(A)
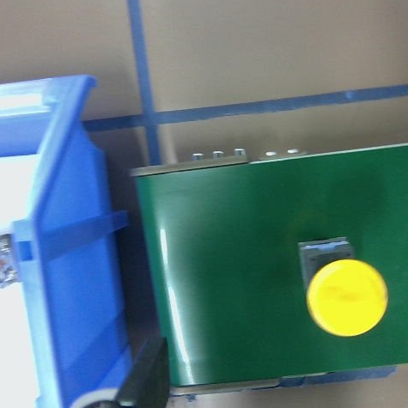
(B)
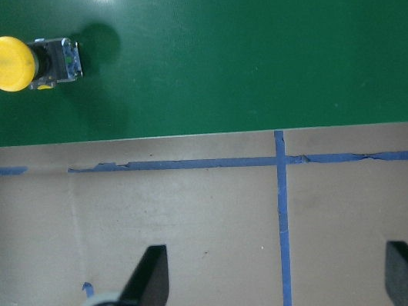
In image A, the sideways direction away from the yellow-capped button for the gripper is left.
